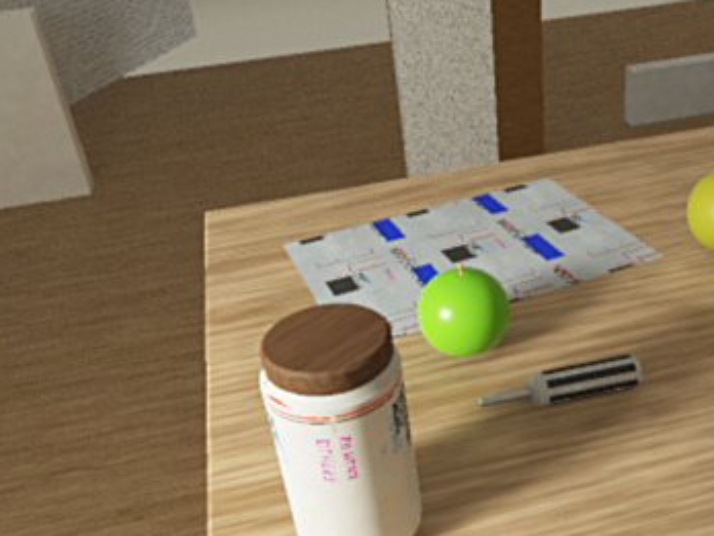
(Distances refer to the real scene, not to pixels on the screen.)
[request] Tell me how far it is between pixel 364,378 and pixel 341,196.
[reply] 20.9 in or so.
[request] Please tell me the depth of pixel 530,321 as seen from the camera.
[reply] Roughly 25.5 in from the viewpoint.
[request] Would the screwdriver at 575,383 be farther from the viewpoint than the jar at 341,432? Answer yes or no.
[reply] Yes.
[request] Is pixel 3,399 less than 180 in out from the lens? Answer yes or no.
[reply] Yes.
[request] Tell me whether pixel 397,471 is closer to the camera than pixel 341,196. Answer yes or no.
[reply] Yes.
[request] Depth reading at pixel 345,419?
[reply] It's about 15.9 in away.
